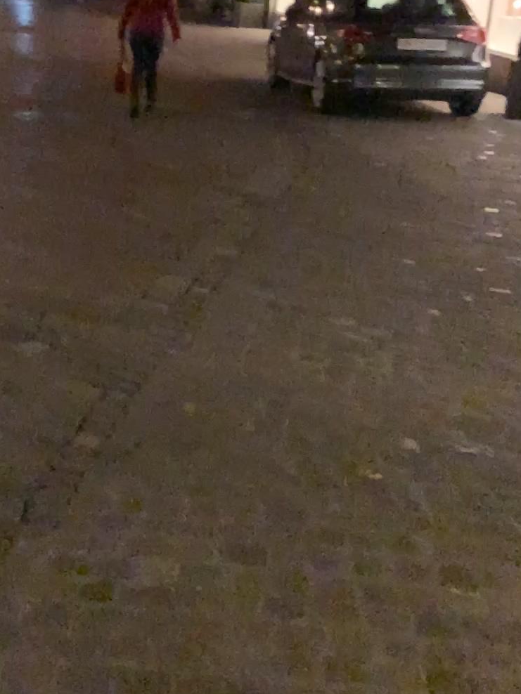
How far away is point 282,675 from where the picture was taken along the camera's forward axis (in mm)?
2277

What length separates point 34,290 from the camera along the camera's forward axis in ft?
15.2

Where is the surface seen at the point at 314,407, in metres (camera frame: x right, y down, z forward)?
(0.17, 0.19, 3.63)

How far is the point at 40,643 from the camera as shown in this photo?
233cm

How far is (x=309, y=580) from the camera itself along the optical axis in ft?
8.60

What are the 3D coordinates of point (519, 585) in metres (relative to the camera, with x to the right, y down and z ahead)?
(0.60, 0.55, 2.65)

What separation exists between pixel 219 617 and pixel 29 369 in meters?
1.55

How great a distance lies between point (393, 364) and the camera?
4.06m

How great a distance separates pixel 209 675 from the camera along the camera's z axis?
2.27 m

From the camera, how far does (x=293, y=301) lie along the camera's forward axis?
4.76 meters

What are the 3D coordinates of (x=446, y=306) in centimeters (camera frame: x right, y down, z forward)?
(79, -17, 481)

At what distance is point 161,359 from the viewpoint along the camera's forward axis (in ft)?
13.0

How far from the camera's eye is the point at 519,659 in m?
2.37
